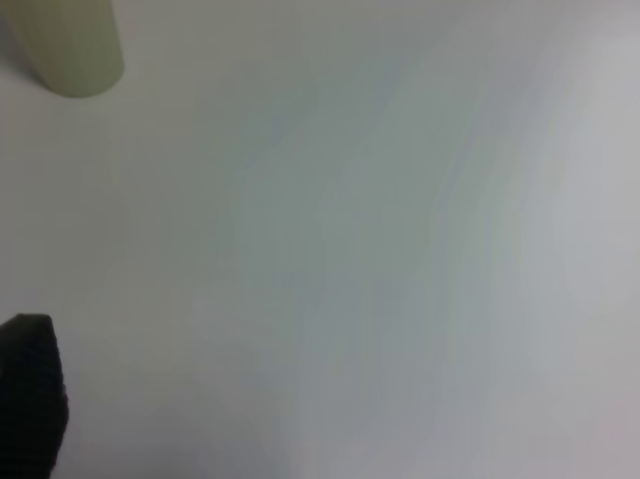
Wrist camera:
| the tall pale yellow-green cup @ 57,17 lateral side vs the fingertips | left |
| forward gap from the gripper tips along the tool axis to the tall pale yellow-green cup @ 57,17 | 32 centimeters |
